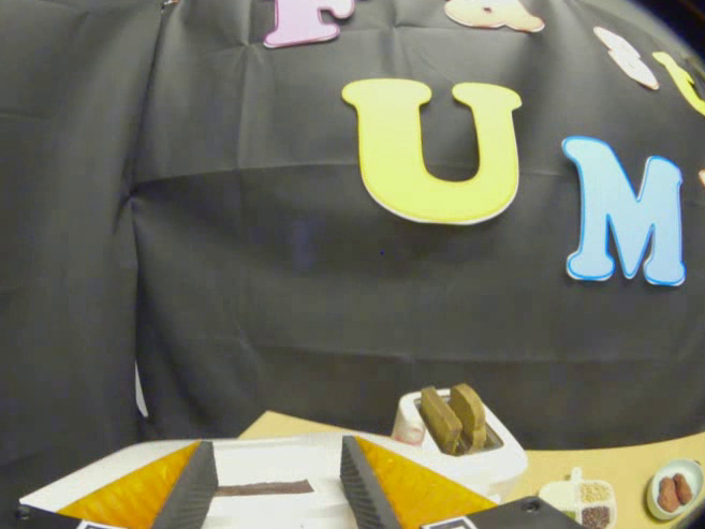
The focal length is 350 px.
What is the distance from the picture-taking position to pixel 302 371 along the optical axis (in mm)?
591

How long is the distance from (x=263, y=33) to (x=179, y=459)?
80.9 centimetres

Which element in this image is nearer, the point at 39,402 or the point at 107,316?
the point at 39,402

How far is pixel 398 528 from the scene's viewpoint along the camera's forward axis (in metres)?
0.070

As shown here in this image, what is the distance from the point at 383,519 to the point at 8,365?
2.251 ft

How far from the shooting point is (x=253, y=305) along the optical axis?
600 mm

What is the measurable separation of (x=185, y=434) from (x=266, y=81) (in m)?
0.927

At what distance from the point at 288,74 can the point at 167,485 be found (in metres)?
0.695

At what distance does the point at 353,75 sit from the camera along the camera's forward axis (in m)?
0.529

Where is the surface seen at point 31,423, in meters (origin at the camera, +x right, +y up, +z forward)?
(-0.603, -0.348, 0.369)

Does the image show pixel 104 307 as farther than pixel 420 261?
Yes

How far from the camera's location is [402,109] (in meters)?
0.508

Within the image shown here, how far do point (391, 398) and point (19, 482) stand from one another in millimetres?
788

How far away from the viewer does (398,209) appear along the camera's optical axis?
527mm

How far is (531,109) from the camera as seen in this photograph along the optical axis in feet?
1.495

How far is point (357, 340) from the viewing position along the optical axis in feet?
1.853

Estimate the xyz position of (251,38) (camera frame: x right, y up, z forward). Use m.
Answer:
(-0.176, 0.570, 0.571)

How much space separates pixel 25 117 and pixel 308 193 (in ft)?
1.967

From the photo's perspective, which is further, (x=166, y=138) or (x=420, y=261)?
(x=166, y=138)

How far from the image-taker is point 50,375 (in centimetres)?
44.3

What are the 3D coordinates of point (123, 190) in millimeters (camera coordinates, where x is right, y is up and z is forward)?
(-514, 211, 647)
